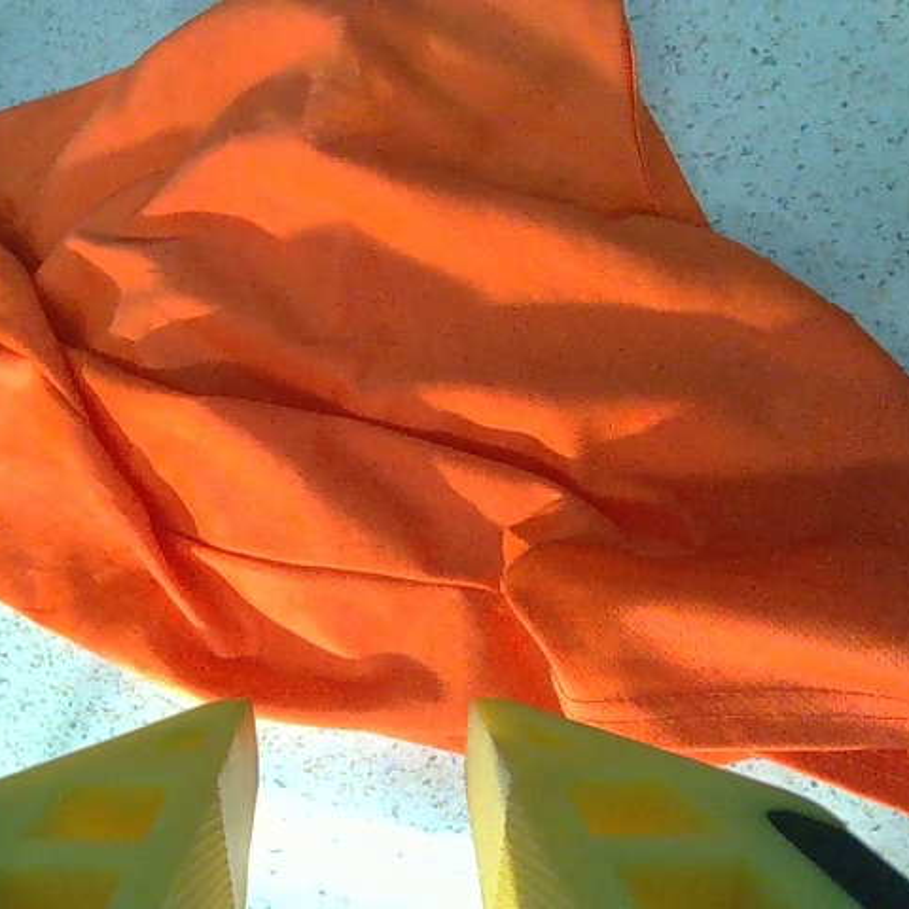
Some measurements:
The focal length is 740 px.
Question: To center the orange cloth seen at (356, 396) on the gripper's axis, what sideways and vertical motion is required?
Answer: 1 mm to the right and 31 mm down

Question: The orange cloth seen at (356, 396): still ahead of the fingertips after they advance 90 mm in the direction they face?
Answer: yes

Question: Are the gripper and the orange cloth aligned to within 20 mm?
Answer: no

